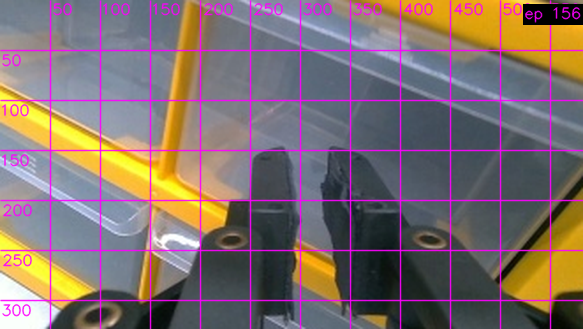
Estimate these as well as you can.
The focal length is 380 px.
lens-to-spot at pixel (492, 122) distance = 9 centimeters
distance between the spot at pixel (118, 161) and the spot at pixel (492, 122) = 13 centimeters
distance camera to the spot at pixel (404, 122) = 11 centimeters
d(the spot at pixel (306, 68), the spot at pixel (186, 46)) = 4 centimeters
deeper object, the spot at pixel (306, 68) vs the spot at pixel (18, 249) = The spot at pixel (18, 249)
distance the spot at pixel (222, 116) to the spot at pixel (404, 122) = 6 centimeters
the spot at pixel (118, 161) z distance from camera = 15 centimeters
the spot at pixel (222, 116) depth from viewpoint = 13 centimeters
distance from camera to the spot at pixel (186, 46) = 12 centimeters
